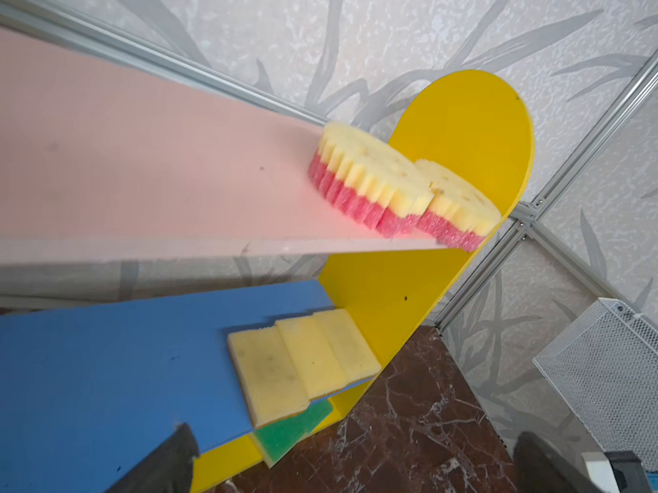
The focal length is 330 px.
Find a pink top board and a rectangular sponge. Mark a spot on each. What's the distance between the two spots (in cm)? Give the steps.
Pink top board: at (58, 156), depth ≈ 15.6 cm
Rectangular sponge: at (274, 395), depth ≈ 39.0 cm
Gap across the image ≈ 20.0 cm
Depth gap = 39.0 - 15.6 = 23.4 cm
Straight-line distance = √(gap across the image² + depth gap²) = √(20.0² + 23.4²) = 30.8 cm
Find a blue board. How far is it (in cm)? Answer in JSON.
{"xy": [31, 403], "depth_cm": 30.0}
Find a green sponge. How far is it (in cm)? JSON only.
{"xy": [274, 438], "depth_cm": 49.2}
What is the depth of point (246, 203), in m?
0.205
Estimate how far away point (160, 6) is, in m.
0.363
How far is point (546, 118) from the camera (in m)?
0.655
